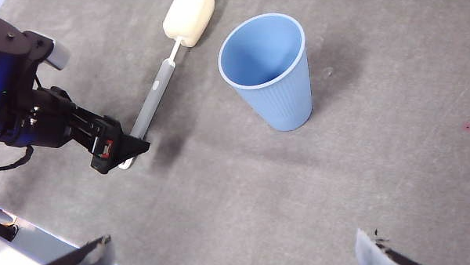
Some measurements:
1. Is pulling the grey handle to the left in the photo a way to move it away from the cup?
yes
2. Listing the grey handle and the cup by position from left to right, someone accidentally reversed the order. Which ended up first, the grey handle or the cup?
the cup
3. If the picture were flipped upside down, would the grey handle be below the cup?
no
